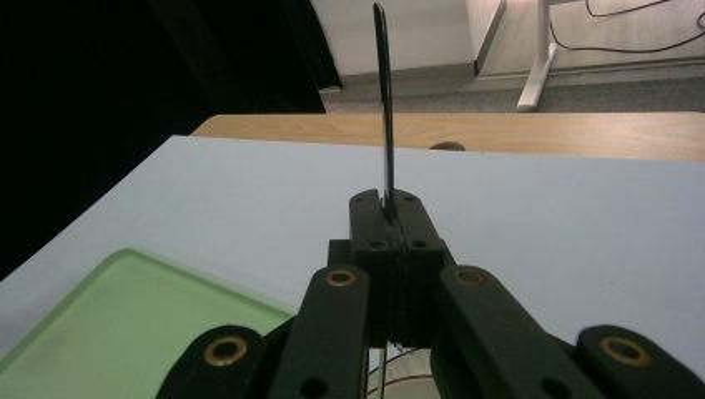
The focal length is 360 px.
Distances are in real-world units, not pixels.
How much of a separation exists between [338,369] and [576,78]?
1.736 metres

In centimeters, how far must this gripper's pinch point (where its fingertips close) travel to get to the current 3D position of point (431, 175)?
28.4

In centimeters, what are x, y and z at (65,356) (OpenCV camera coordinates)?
(-29.9, 16.5, 37.5)

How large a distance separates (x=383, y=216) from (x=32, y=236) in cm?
139.8

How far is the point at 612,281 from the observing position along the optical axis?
0.816 feet

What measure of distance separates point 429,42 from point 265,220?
5.051ft

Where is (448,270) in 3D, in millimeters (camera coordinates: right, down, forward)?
(20, 15, 74)

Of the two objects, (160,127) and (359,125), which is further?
(160,127)

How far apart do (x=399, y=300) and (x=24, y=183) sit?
1388mm

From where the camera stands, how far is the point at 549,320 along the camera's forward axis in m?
0.245

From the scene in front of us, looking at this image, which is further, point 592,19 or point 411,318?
point 592,19

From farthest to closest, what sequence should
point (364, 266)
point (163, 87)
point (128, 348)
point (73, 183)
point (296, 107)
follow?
point (296, 107), point (163, 87), point (73, 183), point (128, 348), point (364, 266)

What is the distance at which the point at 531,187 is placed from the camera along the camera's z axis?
1.079 ft

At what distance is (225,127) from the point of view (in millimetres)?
695

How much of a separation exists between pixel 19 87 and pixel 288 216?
1.133 metres

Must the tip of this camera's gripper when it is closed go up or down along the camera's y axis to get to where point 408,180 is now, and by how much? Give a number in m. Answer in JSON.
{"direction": "up", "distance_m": 0.027}

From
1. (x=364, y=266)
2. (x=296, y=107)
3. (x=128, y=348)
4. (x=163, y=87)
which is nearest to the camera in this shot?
(x=364, y=266)

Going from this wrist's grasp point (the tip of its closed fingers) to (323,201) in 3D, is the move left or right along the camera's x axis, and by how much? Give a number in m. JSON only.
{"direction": "left", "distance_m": 0.041}

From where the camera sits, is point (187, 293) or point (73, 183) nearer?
point (187, 293)

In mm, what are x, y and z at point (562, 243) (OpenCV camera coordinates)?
(165, 35, 281)

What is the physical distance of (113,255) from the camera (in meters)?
0.461

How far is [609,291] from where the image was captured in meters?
0.245

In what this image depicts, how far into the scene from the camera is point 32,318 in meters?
0.444

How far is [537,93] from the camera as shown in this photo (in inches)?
54.70

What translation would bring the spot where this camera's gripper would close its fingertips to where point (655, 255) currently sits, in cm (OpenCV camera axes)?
(20.5, 3.3, 13.9)

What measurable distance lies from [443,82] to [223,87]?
1032 millimetres

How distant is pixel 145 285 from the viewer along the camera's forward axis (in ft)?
1.354
